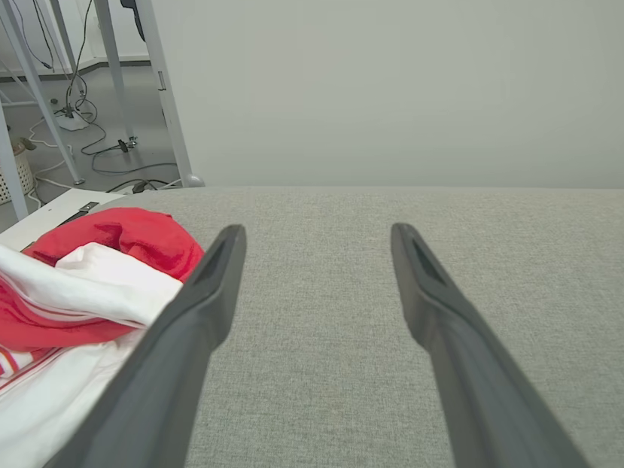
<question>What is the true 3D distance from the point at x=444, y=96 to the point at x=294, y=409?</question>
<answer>541 millimeters</answer>
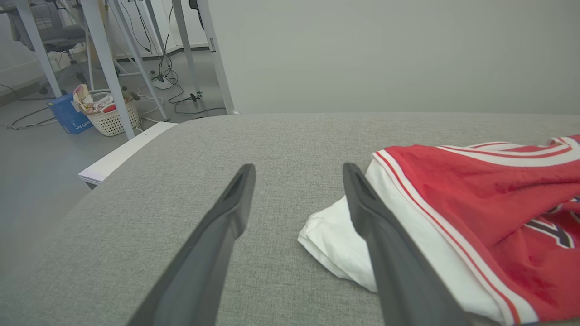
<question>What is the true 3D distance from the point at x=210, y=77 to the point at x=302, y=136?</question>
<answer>1803 millimeters</answer>
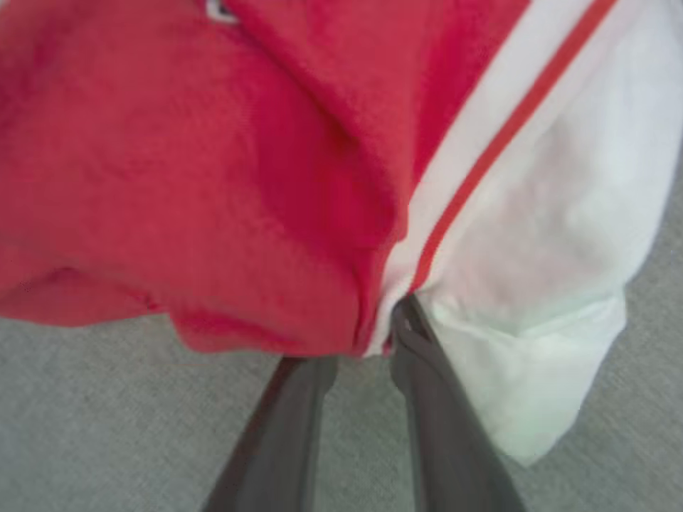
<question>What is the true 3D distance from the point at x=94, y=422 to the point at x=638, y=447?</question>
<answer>164 millimeters</answer>
